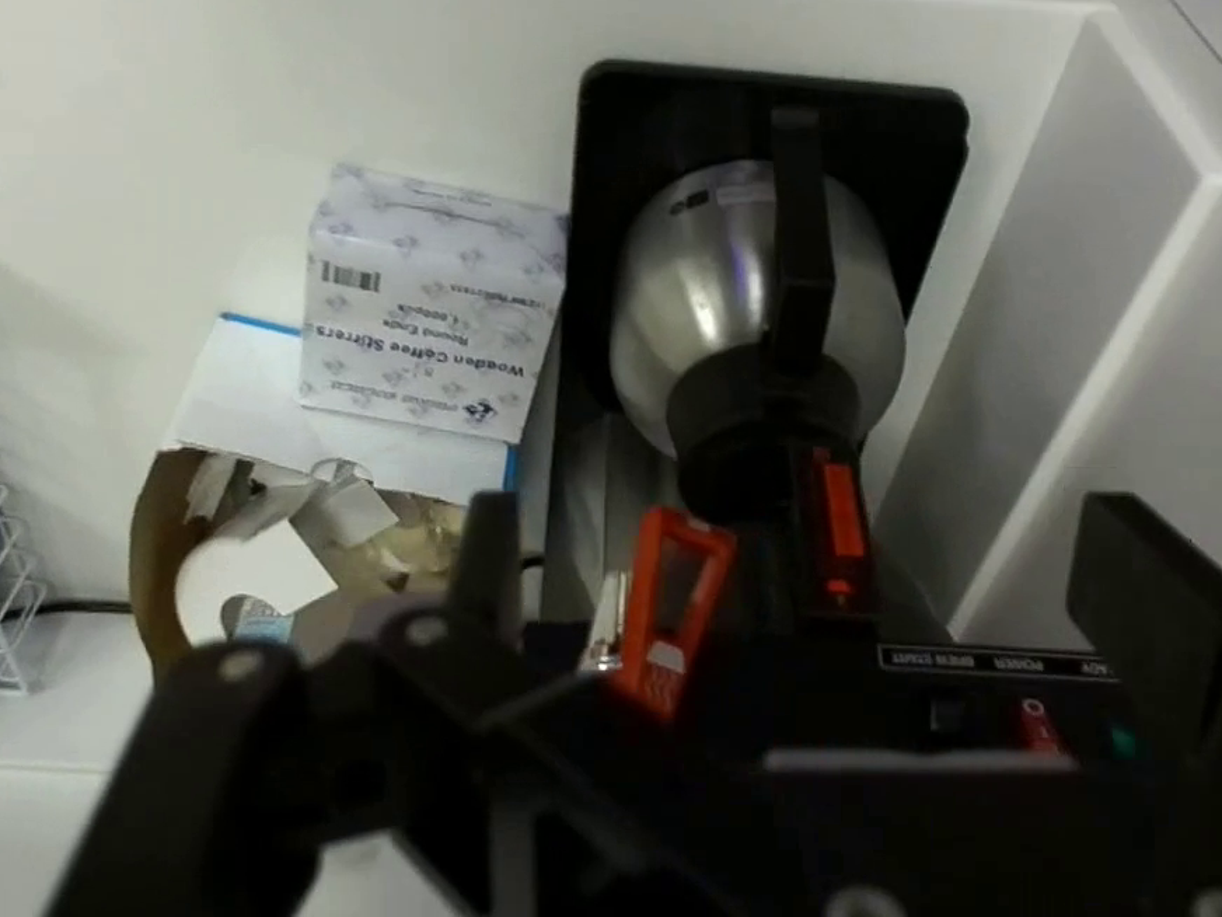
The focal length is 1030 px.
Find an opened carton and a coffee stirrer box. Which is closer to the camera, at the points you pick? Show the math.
Opened carton: pixel (314, 567), depth ≈ 71.9 cm
Coffee stirrer box: pixel (433, 309), depth ≈ 59.5 cm
Compare the depths: 59.5 < 71.9
Answer: coffee stirrer box
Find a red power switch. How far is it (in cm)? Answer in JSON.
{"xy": [1037, 724], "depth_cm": 31.1}
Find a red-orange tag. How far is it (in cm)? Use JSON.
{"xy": [674, 610], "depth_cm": 28.7}
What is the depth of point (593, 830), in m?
0.085
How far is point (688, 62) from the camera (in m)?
0.557
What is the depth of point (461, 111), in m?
0.579
